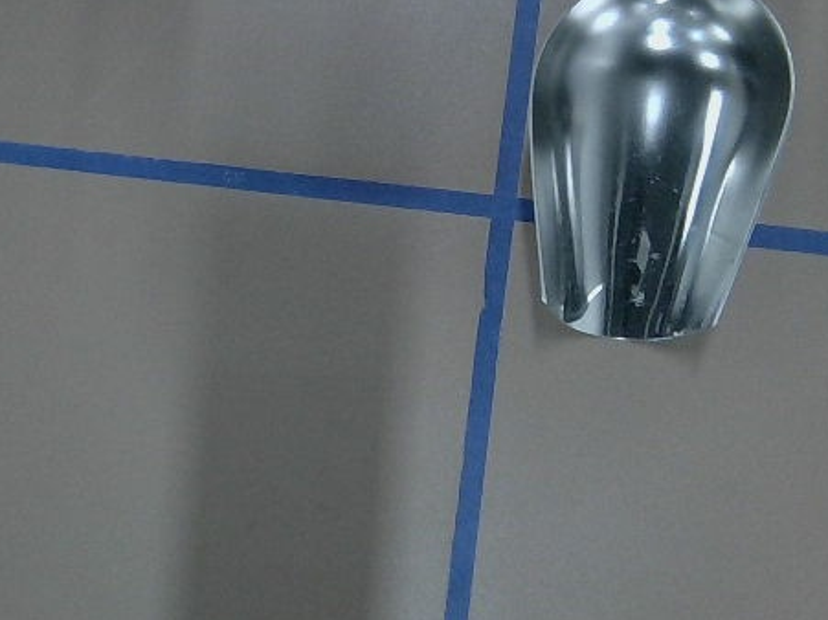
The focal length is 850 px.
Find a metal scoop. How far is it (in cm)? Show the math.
Position in the image: (665, 74)
Edges: (555, 29), (790, 107)
Apparent span = sqrt((790 - 555)^2 + (107 - 29)^2) = 248 px
Real span ≈ 9.3 cm
Distance from the camera = focal length * real span / apparent span = 850 * 9.3 / 248 = 31.9 cm
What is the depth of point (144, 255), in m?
0.38
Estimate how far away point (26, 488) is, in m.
0.38
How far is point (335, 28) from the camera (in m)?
0.38
